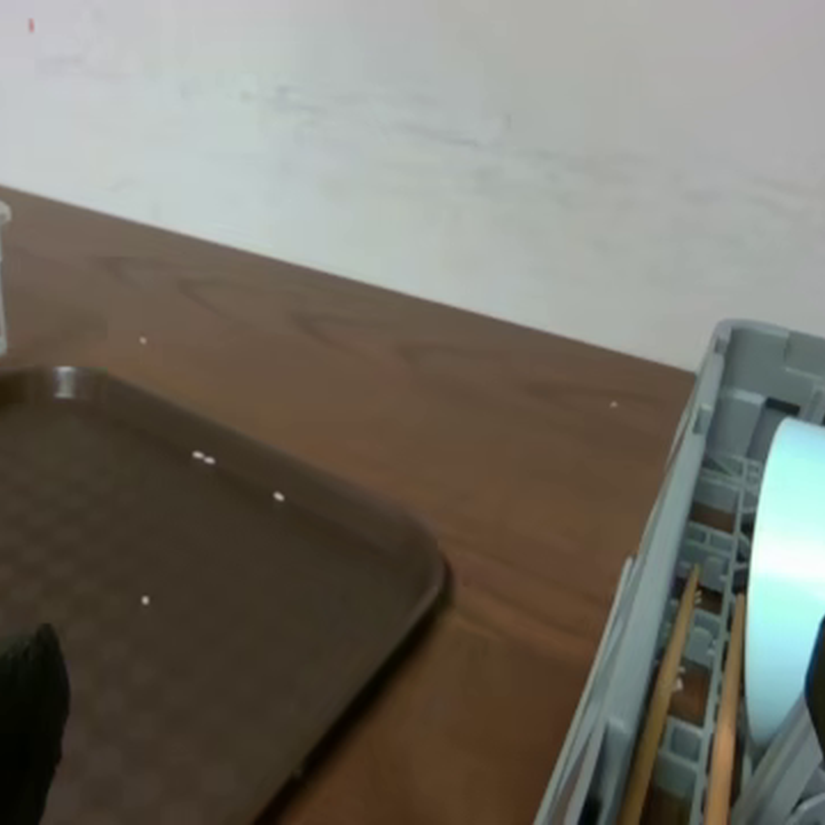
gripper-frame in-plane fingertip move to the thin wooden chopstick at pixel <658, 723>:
right 8.5 cm, down 15.1 cm
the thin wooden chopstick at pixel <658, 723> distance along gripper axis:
13.3 cm
